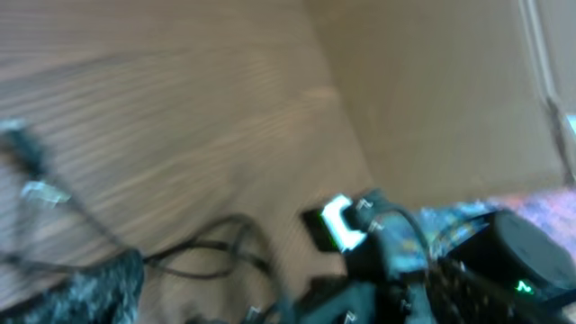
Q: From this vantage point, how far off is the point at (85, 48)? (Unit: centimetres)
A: 26.8cm
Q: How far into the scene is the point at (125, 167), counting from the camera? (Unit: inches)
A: 10.7in
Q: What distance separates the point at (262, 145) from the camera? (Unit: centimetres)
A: 45.7cm
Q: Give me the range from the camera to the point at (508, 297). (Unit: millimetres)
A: 66mm
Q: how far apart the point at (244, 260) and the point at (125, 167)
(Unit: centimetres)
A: 17.9cm
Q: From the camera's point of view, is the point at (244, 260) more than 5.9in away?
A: yep
